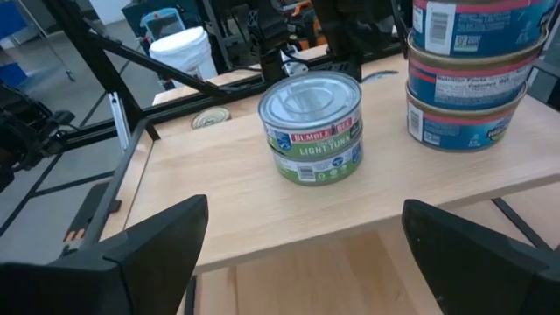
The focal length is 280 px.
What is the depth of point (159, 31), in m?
2.38
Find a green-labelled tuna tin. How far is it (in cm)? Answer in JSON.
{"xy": [310, 113], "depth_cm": 21.6}
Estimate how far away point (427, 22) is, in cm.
19.1
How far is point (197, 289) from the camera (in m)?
0.36
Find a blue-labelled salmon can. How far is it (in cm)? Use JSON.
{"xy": [451, 130], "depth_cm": 22.4}
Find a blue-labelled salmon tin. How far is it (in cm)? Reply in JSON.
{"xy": [456, 83], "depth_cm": 19.8}
